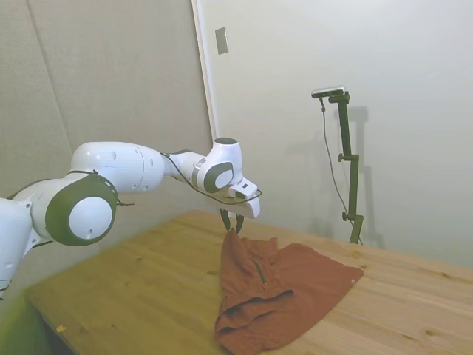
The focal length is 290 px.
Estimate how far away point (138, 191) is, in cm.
61.2
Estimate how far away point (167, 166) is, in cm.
79.8
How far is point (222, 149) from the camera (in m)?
0.82
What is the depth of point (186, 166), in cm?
82.3
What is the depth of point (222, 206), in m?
0.98
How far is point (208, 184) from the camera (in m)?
0.79
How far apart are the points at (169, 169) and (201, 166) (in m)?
0.09
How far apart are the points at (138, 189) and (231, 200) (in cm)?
39.0
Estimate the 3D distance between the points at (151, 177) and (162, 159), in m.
0.05
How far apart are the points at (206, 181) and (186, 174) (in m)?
0.07
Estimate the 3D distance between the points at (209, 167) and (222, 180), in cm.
5.4
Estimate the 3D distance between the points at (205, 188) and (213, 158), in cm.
8.7
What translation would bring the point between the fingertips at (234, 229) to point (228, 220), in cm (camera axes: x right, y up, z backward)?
-2.3, 3.4, 2.0
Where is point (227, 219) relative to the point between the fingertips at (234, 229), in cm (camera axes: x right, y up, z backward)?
-2.5, 4.0, 2.2
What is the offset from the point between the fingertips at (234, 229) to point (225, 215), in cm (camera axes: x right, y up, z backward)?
-3.0, 5.3, 2.7
